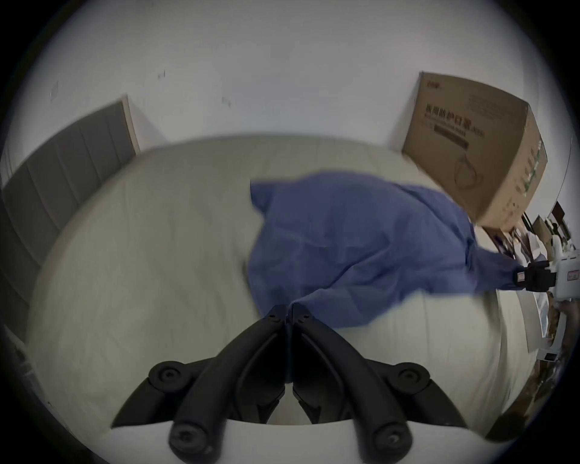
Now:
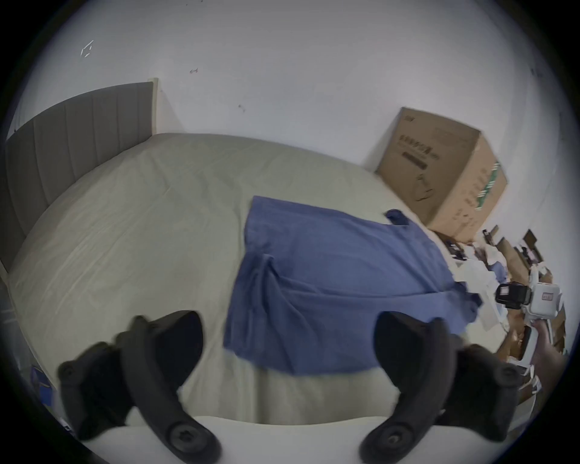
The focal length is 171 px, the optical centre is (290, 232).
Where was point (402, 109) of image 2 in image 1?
[421, 74]
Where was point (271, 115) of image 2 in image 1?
[263, 101]
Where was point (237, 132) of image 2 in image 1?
[227, 130]
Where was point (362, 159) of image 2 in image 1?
[384, 138]
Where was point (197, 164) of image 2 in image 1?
[168, 192]
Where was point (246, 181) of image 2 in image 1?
[228, 210]
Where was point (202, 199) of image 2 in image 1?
[163, 263]
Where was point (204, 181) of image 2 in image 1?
[170, 224]
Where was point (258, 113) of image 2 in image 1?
[246, 102]
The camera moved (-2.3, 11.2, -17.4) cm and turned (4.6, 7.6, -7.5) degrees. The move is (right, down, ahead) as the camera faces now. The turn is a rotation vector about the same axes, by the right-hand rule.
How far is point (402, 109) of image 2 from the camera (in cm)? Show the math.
Match in image 1: (421, 74)
Lens distortion: too large to triangulate
Depth by eye ~ 73.6 cm
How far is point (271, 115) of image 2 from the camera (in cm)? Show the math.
Match in image 1: (263, 101)
Lens distortion: too large to triangulate
Depth by eye ~ 81.7 cm
